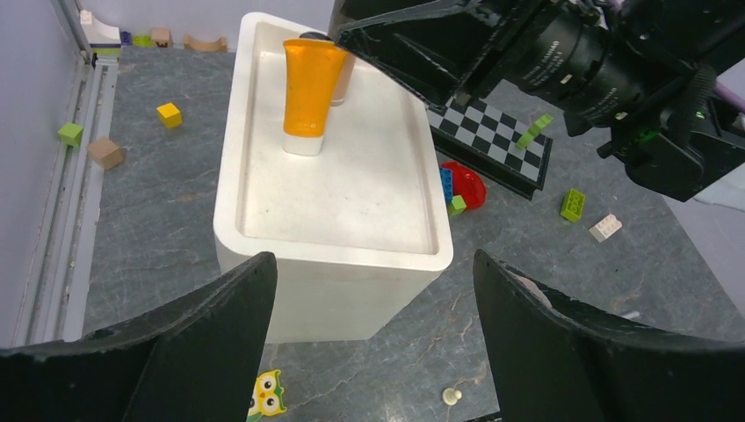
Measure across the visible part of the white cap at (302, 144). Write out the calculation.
Actual size ≈ 3.3 cm
Edge pixels: (284, 143), (321, 146)
Size in pixels = √((321 - 284)² + (146 - 143)²) = 37 px
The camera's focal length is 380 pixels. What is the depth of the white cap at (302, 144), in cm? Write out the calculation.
Depth = focal length × actual size / size in pixels = 380 × 3.3 / 37 = 33.9 cm
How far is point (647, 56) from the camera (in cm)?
23.2
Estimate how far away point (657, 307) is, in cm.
69.4
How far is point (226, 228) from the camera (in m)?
0.259
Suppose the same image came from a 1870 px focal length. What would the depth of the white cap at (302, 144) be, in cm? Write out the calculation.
Depth = focal length × actual size / size in pixels = 1870 × 3.3 / 37 = 166.8 cm
